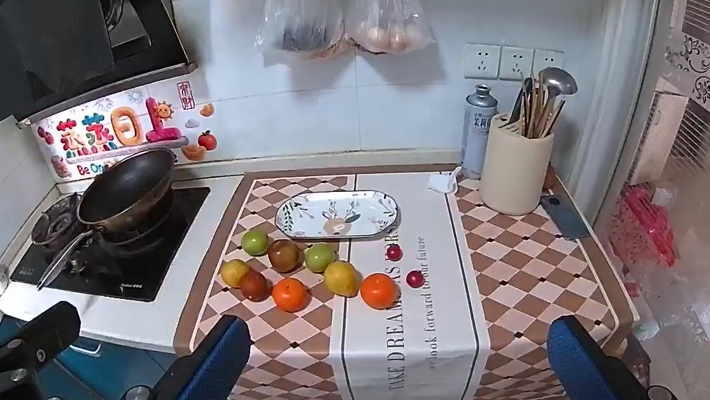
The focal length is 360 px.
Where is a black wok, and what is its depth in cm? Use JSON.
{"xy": [119, 199], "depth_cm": 77.7}
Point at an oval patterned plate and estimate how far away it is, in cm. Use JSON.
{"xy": [337, 215], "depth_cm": 82.8}
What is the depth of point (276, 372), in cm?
58.8
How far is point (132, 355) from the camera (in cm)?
59.5
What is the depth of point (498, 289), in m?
0.667
